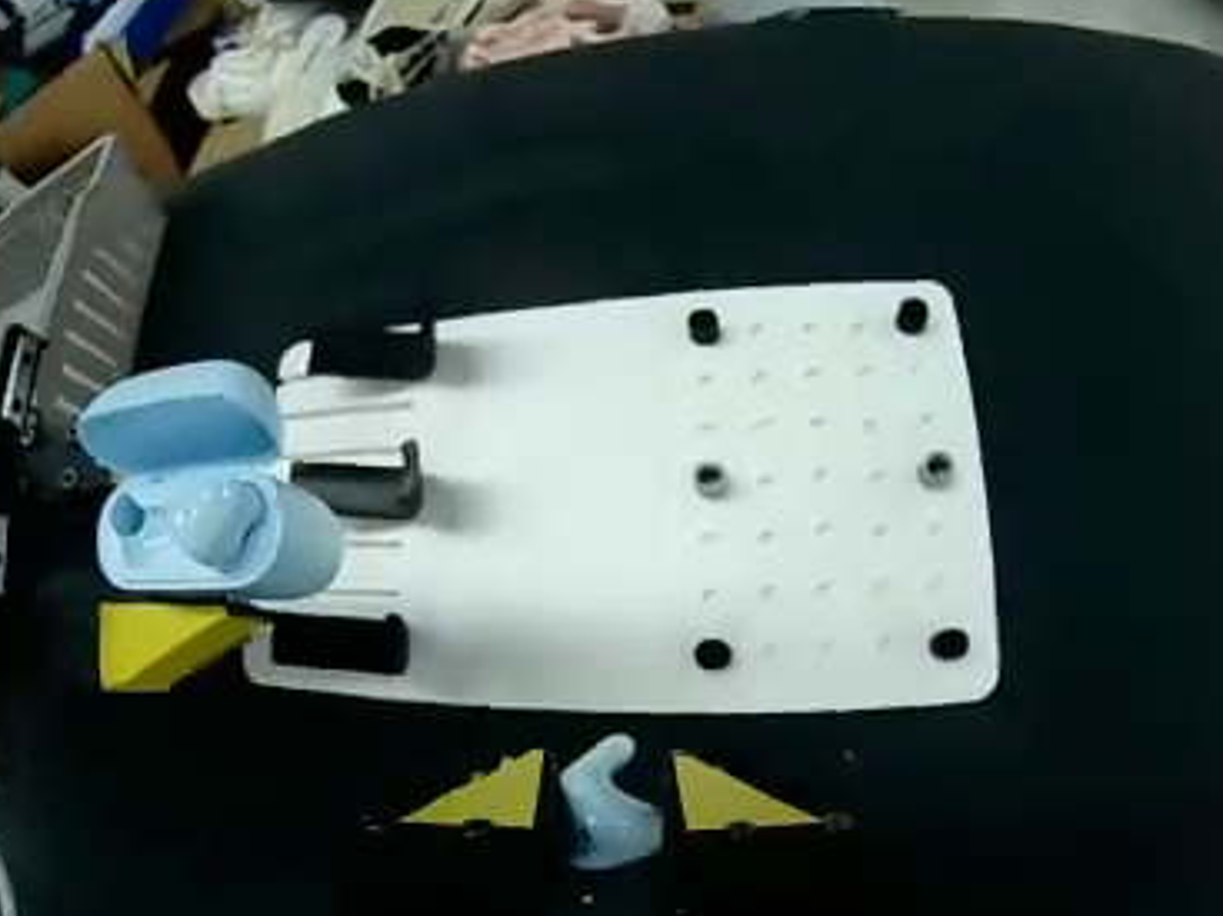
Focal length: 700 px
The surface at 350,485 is 1.3in above the tabletop.
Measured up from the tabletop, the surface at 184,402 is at 6.7in.
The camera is 9.9in above the tabletop.
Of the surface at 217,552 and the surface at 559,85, the surface at 217,552 is higher.
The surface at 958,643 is 0.6in above the tabletop.
